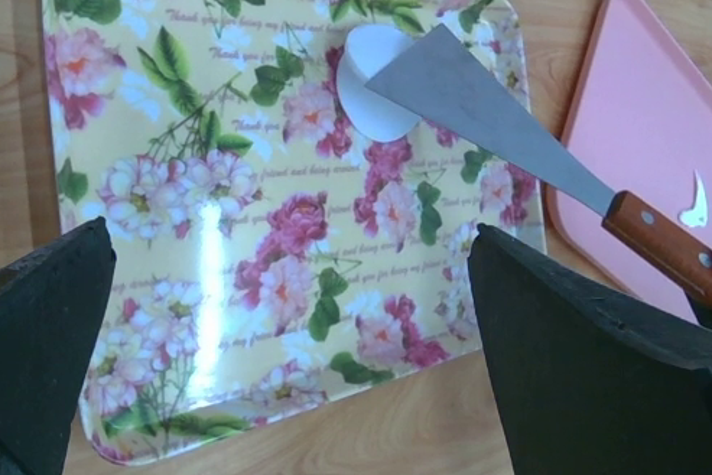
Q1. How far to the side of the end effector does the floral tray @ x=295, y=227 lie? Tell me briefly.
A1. 0.1 centimeters to the right to line up with the floral tray @ x=295, y=227.

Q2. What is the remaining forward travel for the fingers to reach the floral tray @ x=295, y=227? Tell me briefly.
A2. Approx. 9.0 centimeters.

